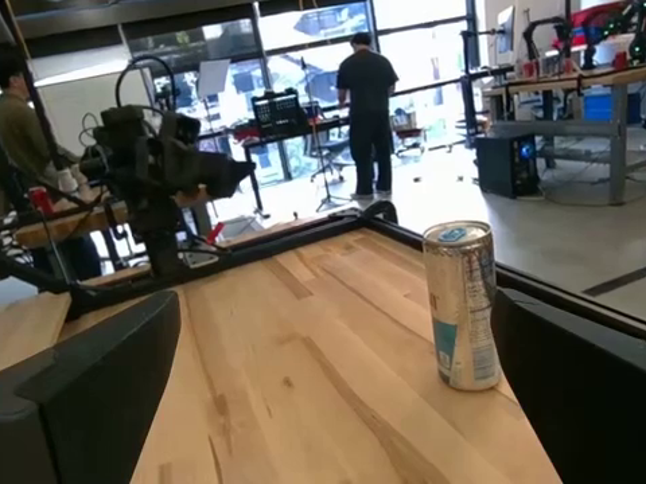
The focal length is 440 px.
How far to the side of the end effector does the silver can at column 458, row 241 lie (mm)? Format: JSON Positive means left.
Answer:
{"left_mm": -104}
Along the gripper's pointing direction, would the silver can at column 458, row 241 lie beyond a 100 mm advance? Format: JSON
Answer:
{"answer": true}
